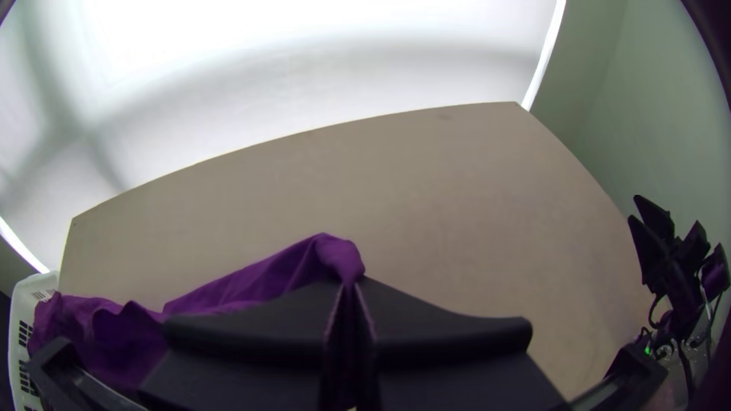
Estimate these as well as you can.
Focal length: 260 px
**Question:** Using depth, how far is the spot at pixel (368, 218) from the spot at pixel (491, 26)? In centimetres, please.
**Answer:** 62.9 cm

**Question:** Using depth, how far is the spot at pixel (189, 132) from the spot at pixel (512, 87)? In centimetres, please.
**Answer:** 97.1 cm

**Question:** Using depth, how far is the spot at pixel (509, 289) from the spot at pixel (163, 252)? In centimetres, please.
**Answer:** 49.9 cm

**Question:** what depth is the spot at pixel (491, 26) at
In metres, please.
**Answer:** 0.493 m

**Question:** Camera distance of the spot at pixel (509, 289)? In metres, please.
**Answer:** 0.293 m

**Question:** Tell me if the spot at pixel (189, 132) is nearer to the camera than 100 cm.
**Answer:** yes

